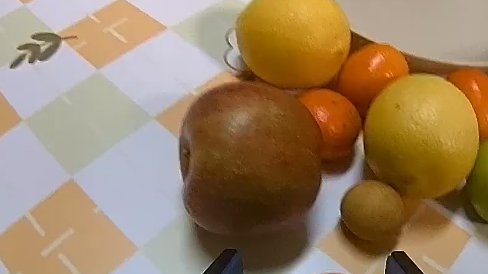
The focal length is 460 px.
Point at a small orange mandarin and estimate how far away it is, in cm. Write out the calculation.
Location: (339, 123)
Edges: (322, 88), (347, 154)
Size in pixels = √((347 - 322)² + (154 - 88)²) = 71 px
Real size ≈ 3.5 cm
Distance from the camera = focal length × real size / size in pixels = 460 × 3.5 / 71 = 22.7 cm
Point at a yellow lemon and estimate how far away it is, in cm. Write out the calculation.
Location: (291, 34)
Edges: (236, 36), (350, 36)
Size in pixels = 350 - 236 = 114 px
Real size ≈ 6.0 cm
Distance from the camera = focal length × real size / size in pixels = 460 × 6.0 / 114 = 24.2 cm
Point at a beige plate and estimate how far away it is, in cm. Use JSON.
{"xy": [463, 9], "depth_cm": 33.4}
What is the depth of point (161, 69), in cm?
25.9
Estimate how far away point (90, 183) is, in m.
0.21
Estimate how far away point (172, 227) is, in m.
0.20
